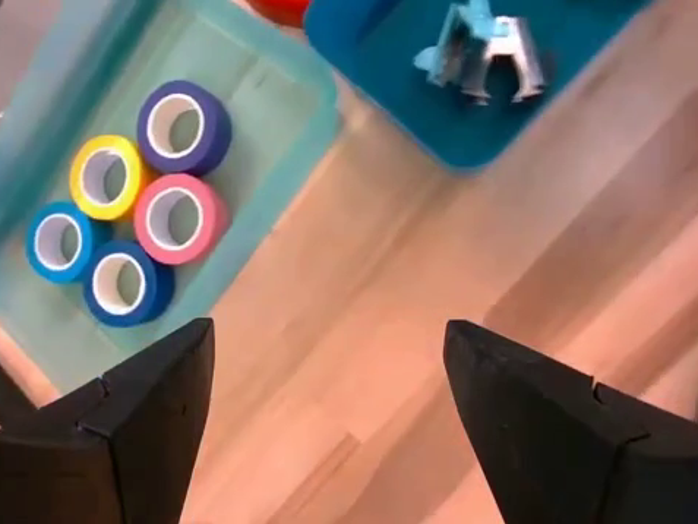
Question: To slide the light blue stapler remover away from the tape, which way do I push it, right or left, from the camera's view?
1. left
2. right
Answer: 2. right

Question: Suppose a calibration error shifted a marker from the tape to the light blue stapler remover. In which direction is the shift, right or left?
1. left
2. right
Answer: 2. right

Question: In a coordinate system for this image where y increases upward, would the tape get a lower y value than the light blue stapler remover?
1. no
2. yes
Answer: 2. yes

